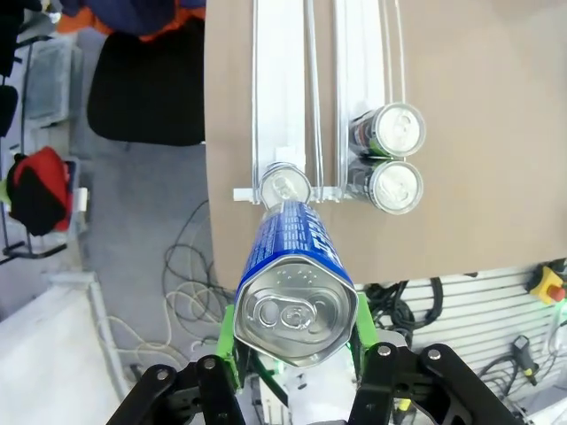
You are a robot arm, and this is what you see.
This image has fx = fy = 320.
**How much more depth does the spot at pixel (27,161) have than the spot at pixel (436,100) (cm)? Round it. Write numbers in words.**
Sixty-one centimetres.

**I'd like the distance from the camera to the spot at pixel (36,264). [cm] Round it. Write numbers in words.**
One hundred thirty-nine centimetres.

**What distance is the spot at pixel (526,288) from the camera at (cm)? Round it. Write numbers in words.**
Sixty-seven centimetres.

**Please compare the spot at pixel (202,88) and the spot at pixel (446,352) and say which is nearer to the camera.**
The spot at pixel (446,352).

